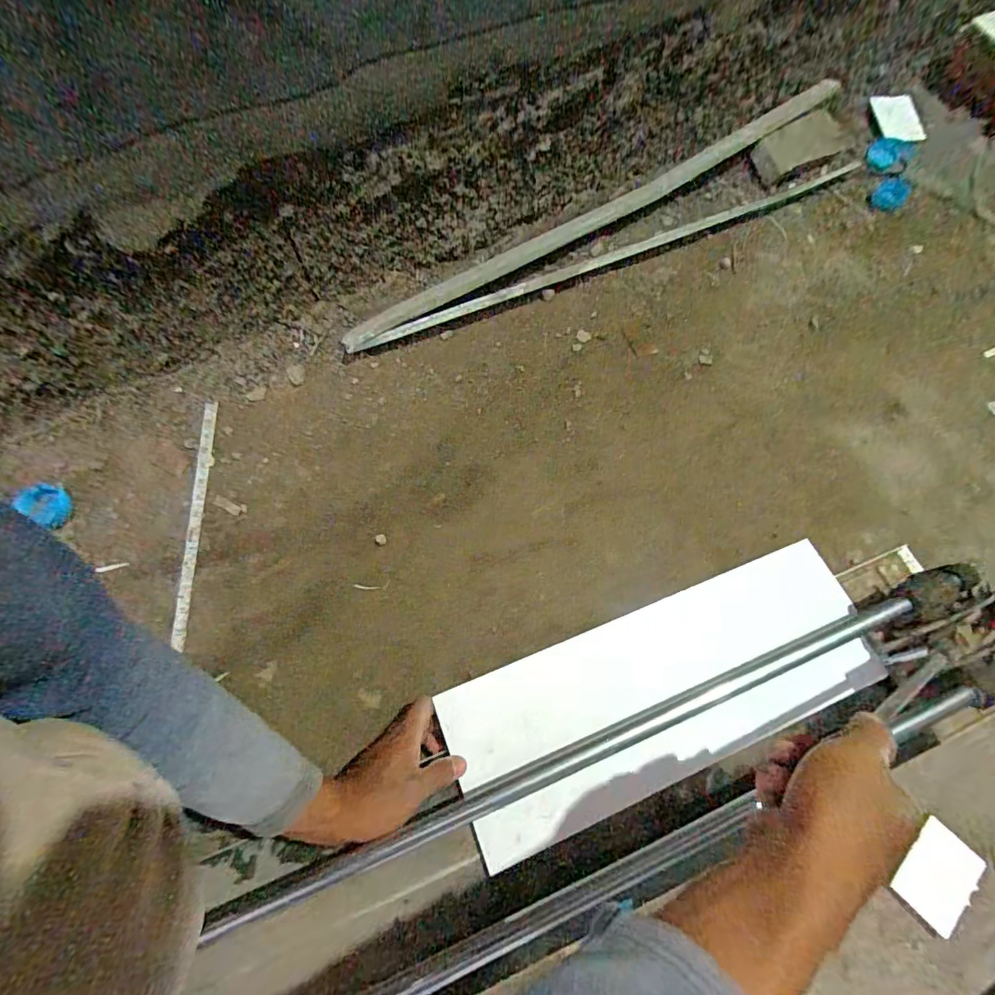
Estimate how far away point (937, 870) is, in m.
0.509
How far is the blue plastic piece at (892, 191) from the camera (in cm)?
95.0
